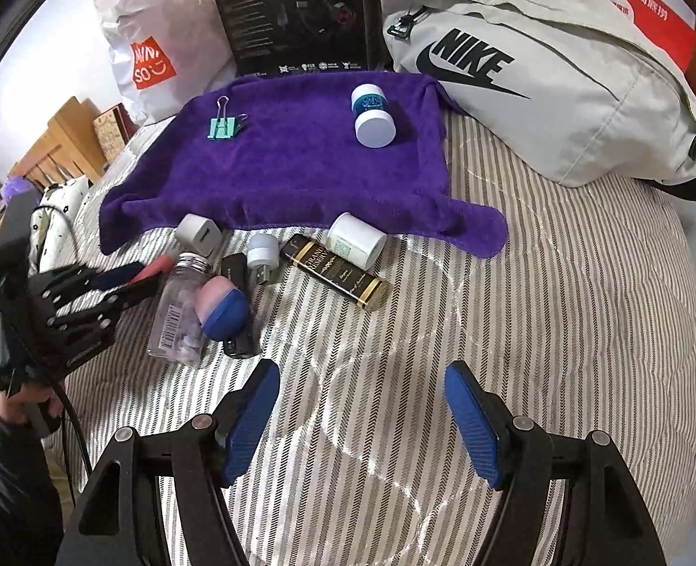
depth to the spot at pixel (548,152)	7.9 in
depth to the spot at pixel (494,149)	9.7 in
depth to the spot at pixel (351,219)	7.5 in
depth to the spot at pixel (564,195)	8.5 in
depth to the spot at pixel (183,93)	13.1 in
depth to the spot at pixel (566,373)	5.9 in
